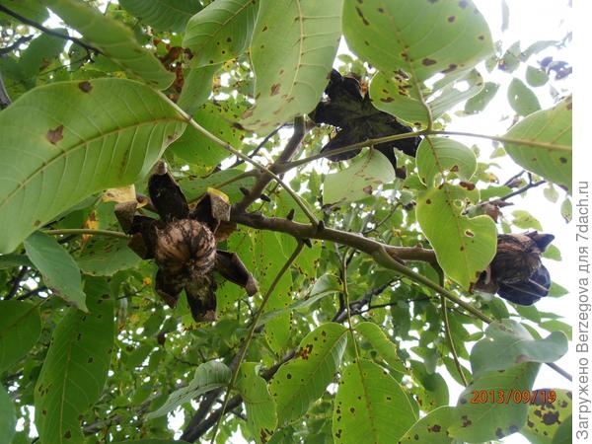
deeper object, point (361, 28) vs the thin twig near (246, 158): the thin twig near (246, 158)
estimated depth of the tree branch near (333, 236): 45.5cm
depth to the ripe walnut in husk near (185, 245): 42.5cm
